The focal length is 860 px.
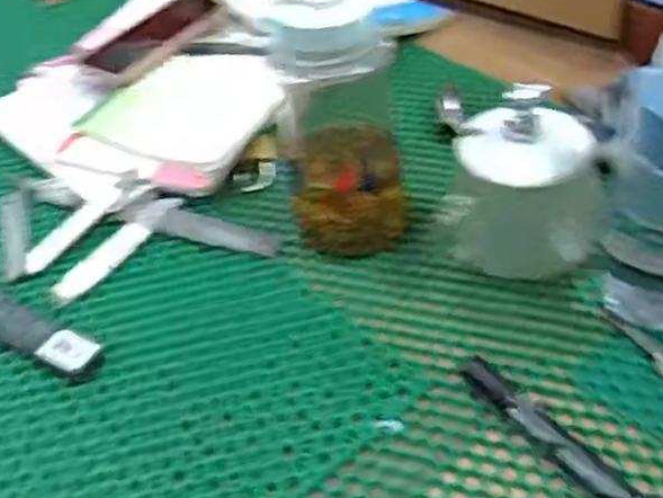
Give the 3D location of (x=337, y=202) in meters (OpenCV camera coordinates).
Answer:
(0.004, -0.032, 0.578)

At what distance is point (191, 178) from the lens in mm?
635

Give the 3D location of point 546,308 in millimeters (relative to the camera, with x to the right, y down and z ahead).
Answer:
(133, 36, 541)

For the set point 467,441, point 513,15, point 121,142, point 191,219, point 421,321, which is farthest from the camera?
point 513,15

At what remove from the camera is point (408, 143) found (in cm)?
64.7

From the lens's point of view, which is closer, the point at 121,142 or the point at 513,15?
the point at 121,142

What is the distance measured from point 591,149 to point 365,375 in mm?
190

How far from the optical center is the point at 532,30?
0.76 metres

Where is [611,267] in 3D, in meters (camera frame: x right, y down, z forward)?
(0.173, 0.011, 0.538)

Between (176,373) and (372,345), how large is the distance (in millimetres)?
119

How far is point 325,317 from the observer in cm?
54.7

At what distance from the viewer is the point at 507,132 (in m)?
0.52

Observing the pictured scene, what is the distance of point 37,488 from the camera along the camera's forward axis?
1.578 feet

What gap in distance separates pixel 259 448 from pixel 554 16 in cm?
46.3

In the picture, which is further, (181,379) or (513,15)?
(513,15)

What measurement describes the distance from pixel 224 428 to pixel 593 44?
449 mm

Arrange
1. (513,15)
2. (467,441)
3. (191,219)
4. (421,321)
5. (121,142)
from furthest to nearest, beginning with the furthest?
(513,15) > (121,142) > (191,219) > (421,321) > (467,441)

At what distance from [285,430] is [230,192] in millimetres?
218

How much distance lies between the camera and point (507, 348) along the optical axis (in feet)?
1.72

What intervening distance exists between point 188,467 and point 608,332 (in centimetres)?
25.4

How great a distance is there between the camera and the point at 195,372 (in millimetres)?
527

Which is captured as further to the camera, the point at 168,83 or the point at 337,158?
the point at 168,83

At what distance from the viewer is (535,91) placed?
0.50 m
